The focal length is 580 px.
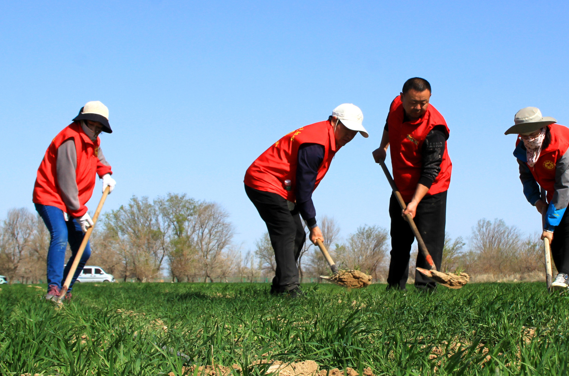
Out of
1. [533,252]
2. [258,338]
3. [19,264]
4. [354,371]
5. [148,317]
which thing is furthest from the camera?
[19,264]

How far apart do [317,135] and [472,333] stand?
333 centimetres

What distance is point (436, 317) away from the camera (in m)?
3.42

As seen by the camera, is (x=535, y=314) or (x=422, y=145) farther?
(x=422, y=145)

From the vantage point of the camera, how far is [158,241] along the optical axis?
206 ft

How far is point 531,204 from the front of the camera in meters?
6.58

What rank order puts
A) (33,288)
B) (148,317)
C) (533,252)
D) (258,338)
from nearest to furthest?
1. (258,338)
2. (148,317)
3. (33,288)
4. (533,252)

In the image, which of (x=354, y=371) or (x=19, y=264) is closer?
(x=354, y=371)

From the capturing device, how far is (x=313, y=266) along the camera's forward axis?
218 feet

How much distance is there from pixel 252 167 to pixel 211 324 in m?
3.04

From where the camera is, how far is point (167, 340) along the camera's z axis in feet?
9.52

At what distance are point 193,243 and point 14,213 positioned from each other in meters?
26.0

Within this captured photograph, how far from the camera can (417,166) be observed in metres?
6.55

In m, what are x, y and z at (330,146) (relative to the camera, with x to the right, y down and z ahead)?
(0.49, -0.43, 6.11)

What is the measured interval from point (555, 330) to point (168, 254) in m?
60.9

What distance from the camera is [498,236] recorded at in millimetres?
57003

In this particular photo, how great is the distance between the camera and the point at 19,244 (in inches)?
2845

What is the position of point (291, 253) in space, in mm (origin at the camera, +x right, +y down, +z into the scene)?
(72, 680, 6073)

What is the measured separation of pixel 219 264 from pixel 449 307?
62678 mm

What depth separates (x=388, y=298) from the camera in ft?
15.3

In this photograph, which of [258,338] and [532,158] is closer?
[258,338]

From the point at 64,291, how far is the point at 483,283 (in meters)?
6.72

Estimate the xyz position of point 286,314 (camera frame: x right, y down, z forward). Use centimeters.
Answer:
(1, 78, 364)
